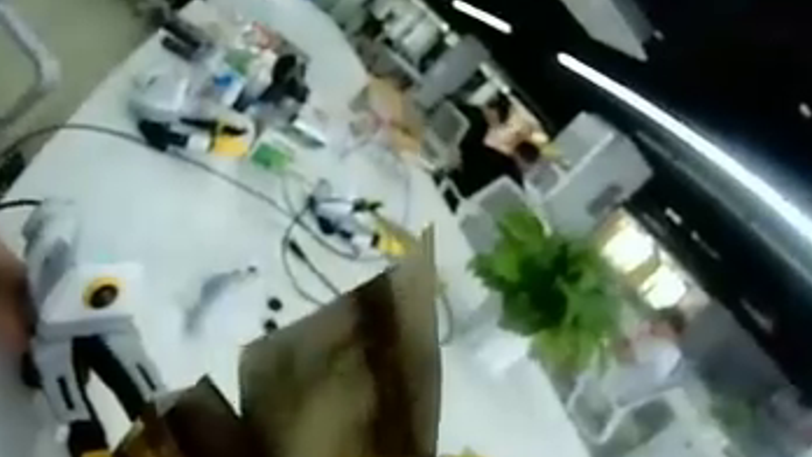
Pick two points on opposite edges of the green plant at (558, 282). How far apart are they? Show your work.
Physical span ≈ 21.9 cm
Opposite edges: (520, 333), (588, 244)
Span in the image = √((588 - 520)² + (333 - 244)²) = 112 px
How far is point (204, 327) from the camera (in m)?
0.492
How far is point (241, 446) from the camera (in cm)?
21.9
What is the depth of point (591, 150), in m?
5.426
